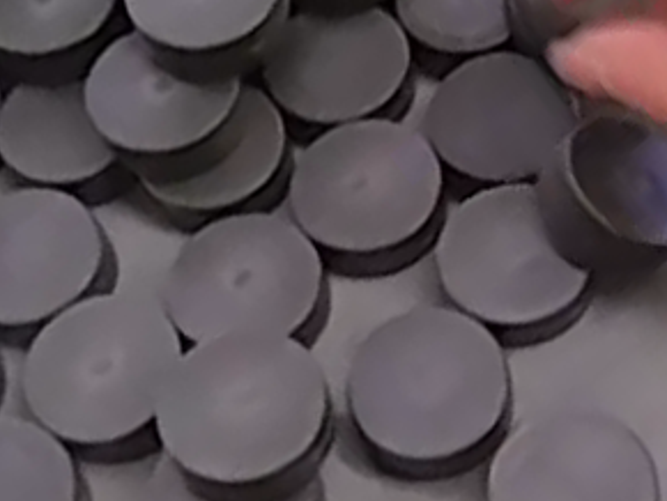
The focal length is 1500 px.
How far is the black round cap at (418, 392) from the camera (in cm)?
30.6
